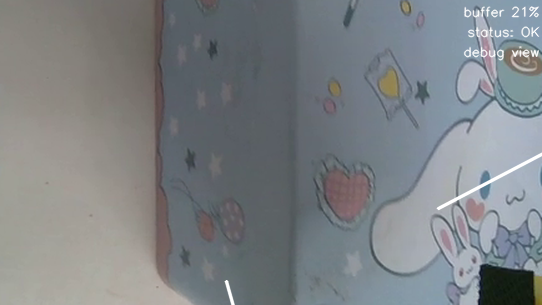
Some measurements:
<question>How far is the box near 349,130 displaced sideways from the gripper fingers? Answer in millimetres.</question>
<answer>26 mm right</answer>
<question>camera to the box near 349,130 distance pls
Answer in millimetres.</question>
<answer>108 mm</answer>
